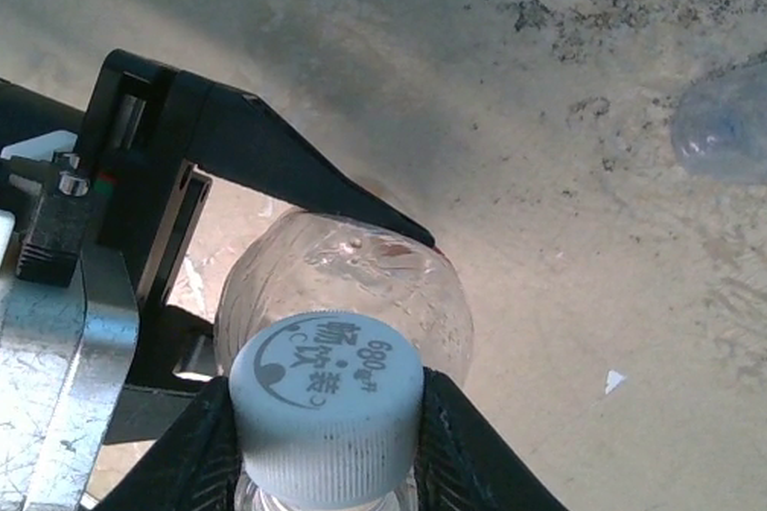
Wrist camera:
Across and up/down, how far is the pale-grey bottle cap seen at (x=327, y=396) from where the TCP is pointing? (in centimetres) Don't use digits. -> Left by zero centimetres, then up by one centimetre
